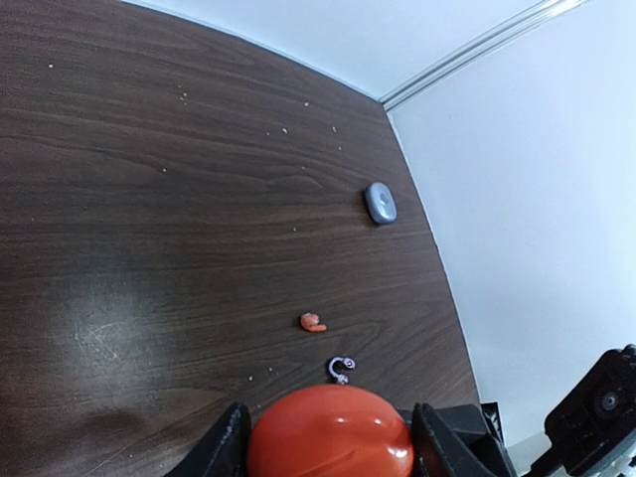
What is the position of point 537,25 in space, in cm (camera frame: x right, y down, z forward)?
(42.7, -45.3, 48.1)

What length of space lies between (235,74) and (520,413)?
769mm

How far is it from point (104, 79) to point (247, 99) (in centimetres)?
17.5

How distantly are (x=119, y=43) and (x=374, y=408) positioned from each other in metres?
0.386

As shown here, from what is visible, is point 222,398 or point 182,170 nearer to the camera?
point 222,398

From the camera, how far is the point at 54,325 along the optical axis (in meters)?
0.163

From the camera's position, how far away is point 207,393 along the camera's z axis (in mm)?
226

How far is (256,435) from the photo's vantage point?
0.078 meters

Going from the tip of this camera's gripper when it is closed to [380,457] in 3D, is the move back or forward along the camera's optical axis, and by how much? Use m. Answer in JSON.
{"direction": "back", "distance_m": 0.020}

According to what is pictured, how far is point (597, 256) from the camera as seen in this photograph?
0.458 m

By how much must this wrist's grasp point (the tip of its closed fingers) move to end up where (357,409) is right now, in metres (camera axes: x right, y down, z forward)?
(0.007, -0.011, -0.013)

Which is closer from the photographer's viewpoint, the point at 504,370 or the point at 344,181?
the point at 344,181

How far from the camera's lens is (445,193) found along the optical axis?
65.5 cm

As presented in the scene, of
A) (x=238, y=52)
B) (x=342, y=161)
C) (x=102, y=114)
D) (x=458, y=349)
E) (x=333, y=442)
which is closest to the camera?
(x=333, y=442)

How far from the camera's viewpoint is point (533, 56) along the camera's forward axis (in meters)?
0.504

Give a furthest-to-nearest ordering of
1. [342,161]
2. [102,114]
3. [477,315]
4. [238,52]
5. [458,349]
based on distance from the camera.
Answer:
1. [477,315]
2. [458,349]
3. [342,161]
4. [238,52]
5. [102,114]

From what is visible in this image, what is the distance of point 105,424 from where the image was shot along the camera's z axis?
6.48 inches

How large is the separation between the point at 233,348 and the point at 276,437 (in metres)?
0.194

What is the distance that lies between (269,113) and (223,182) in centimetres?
13.9

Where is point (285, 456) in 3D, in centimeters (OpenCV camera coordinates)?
(-1.0, 5.2, 7.2)

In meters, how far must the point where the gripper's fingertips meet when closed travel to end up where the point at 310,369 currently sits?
0.222

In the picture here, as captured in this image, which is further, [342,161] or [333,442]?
[342,161]

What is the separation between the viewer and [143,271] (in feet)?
0.732

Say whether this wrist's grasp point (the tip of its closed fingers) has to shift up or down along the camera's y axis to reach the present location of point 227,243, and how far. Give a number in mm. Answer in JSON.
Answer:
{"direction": "up", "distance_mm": 57}

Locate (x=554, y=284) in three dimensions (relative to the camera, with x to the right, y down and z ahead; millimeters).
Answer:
(416, 66, 513)

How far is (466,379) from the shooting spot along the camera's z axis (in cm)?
53.6

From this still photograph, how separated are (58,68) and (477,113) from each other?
687 millimetres
